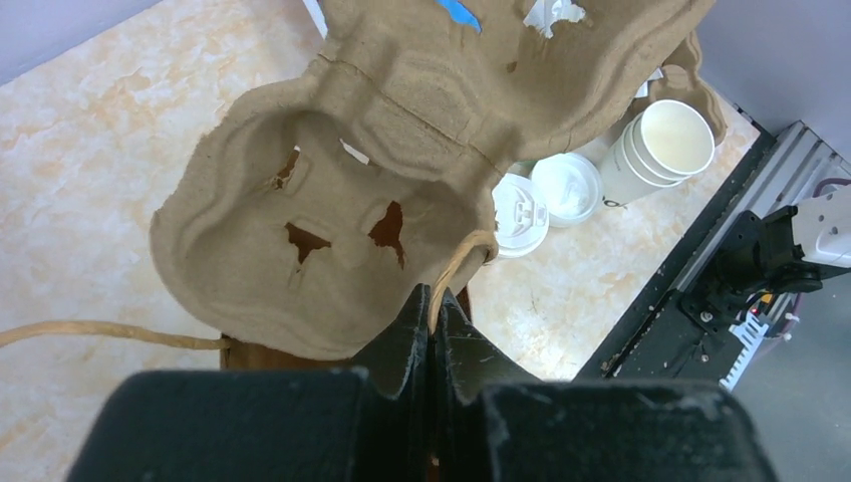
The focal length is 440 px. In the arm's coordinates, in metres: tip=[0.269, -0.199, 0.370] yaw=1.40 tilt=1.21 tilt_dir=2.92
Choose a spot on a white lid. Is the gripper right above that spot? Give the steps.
White lid: at (518, 198)
Going straight down, the gripper lands at: (384, 364)
Error right in the image ≈ 0.120 m
Error up in the image ≈ 0.155 m
Image right, in the arm's axes = (cos(yaw), sin(yaw)) = (cos(1.40), sin(1.40)) = (0.170, 0.985)
Image up, in the arm's axes = (-sin(yaw), cos(yaw)) = (-0.985, 0.170)
Move = error right × image right + error up × image up = 0.120 × (0.170, 0.985) + 0.155 × (-0.985, 0.170) = (-0.132, 0.145) m
New position = tip + move = (0.269, -0.199) + (-0.132, 0.145) = (0.137, -0.054) m
Length of the move = √((-0.132)² + 0.145²) = 0.196 m
Lined up (within 0.02 m)? 0.196 ≥ 0.02, so no
